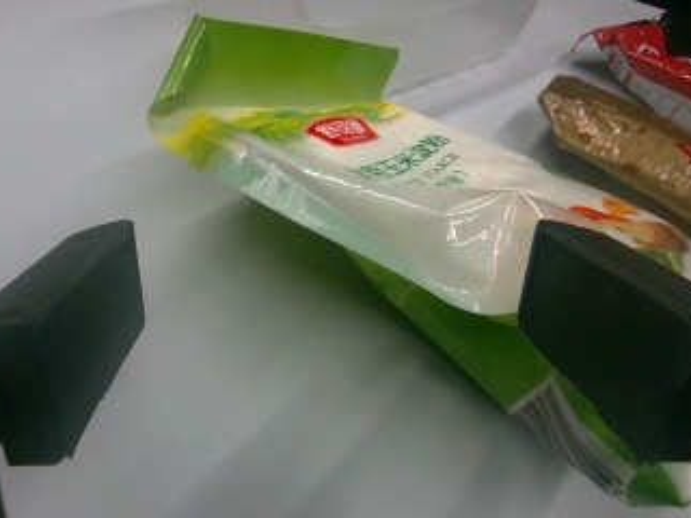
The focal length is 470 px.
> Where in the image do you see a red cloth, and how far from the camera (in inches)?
red cloth not found
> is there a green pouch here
yes
